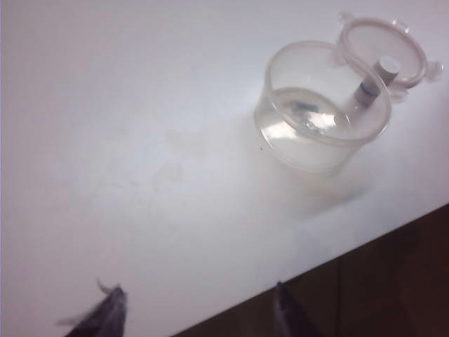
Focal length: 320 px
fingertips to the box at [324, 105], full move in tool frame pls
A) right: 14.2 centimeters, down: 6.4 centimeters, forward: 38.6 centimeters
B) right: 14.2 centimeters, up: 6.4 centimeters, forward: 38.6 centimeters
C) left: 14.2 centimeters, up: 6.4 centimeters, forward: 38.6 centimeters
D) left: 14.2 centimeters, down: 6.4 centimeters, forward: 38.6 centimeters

A) right: 14.2 centimeters, down: 6.4 centimeters, forward: 38.6 centimeters

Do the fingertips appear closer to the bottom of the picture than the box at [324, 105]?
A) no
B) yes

B) yes

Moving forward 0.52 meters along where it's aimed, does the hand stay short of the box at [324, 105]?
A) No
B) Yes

A) No

